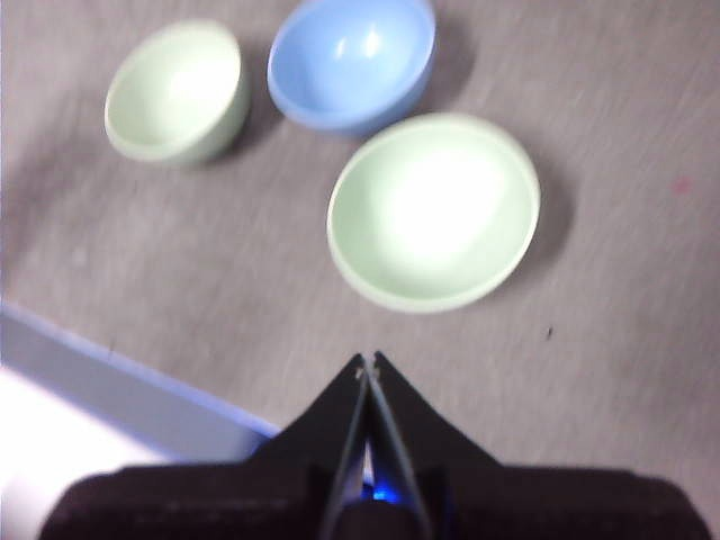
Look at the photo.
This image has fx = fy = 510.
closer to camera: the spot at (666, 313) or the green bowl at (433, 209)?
spot at (666, 313)
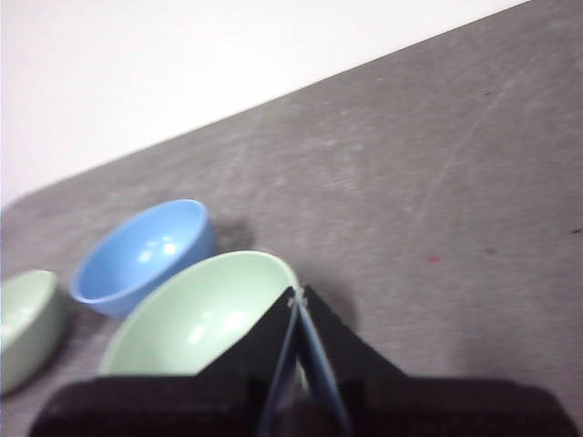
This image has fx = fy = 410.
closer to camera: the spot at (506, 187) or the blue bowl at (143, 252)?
spot at (506, 187)
